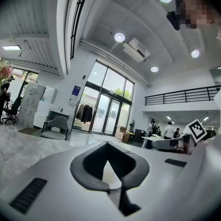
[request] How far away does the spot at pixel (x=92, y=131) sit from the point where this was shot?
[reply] The depth is 11.2 feet.
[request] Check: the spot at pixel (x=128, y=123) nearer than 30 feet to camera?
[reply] Yep.
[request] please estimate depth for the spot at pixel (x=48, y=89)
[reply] Its depth is about 6.3 feet.
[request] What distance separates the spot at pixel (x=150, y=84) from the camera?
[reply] 17.0 feet from the camera.
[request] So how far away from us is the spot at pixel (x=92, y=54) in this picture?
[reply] It's about 10.7 feet away.
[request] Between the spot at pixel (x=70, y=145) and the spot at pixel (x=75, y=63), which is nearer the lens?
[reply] The spot at pixel (x=70, y=145) is nearer.
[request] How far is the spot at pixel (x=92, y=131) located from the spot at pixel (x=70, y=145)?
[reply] Roughly 10.5 feet.
